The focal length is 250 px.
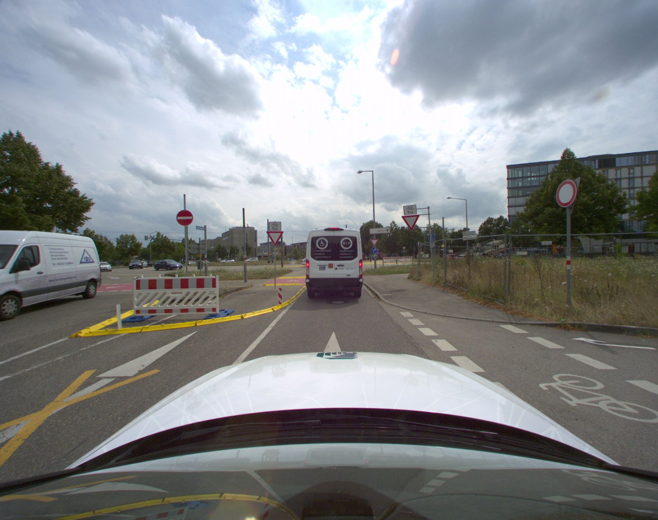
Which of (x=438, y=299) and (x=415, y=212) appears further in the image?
(x=415, y=212)

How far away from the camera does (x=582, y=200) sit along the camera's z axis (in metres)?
28.4

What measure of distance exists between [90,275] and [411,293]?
13.1 metres

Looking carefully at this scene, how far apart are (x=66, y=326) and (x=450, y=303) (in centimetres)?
992

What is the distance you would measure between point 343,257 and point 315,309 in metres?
2.02

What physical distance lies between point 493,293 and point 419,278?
604 centimetres

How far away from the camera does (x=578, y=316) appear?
5.28 meters

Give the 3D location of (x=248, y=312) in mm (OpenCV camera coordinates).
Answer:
(-2231, 1397, 6463)

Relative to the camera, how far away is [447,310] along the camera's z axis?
656cm

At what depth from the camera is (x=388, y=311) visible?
22.3ft

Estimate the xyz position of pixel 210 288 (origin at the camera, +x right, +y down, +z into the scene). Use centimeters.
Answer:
(-303, 72, 607)

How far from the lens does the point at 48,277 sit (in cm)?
802

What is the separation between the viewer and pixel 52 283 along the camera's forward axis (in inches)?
324

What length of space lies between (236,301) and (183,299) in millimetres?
1744

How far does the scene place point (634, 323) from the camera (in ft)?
15.5

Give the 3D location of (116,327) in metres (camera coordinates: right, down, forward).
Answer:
(-4.98, 1.55, 5.64)

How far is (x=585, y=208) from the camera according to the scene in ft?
93.1

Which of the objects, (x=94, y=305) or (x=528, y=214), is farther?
(x=528, y=214)

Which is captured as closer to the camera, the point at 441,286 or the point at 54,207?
the point at 441,286

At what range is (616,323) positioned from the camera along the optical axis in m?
4.79

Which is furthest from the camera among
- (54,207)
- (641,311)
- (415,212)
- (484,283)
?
(54,207)

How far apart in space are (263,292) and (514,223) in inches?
2975

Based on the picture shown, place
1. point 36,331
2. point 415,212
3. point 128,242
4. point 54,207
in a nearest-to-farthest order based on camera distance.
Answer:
point 36,331 < point 415,212 < point 54,207 < point 128,242
